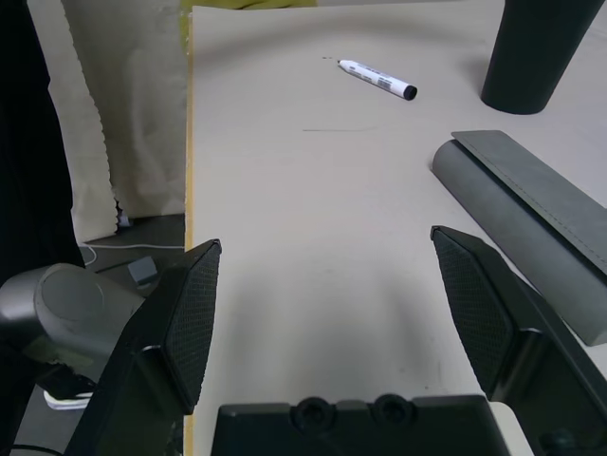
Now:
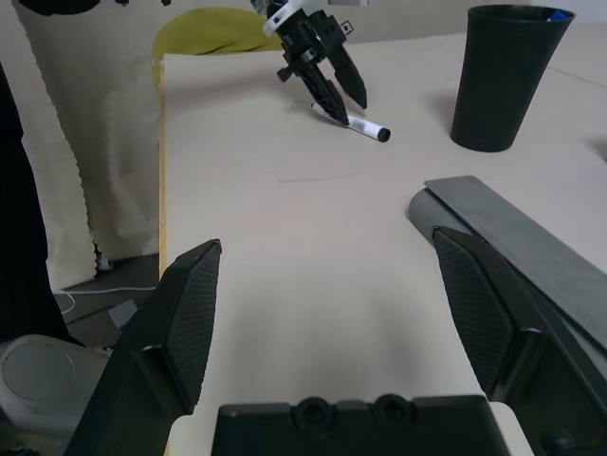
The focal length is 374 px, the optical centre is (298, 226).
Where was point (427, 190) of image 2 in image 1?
[454, 141]
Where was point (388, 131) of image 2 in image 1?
[414, 89]
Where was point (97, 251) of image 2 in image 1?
[118, 207]
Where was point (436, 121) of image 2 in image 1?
[468, 84]
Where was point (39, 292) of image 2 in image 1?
[64, 236]
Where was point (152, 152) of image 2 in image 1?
[175, 112]
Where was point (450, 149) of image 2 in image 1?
[479, 110]
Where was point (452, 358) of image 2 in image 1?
hidden
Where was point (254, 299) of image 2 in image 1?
[280, 232]
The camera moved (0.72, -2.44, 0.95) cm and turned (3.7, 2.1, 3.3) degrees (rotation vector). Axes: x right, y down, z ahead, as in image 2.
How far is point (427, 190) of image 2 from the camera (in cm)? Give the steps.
Same point in image 1: (454, 141)
Lens distortion: small
With the camera's turn undone = (454, 141) rotated by (-3.7, -2.1, -3.3) degrees = (432, 159)
Shift in y = 159 - 190 = -31 px
Pixels from centre = 159 - 226 = -67 px
Depth = (focal length * move down - pixels from centre * move ahead) / shift = (374 * (-2.44) - (-67) * 0.95) / (-31) = (-912.56 - (-63.65)) / (-31) = -848.91 / (-31) = 27.4 cm
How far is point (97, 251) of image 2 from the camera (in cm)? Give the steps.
Same point in image 1: (118, 207)
Lens distortion: small
With the camera's turn undone = (118, 207) rotated by (-3.7, -2.1, -3.3) degrees = (101, 242)
Shift in y = 242 - 251 = -9 px, too small to triangulate
Estimated depth ≈ 116.9 cm
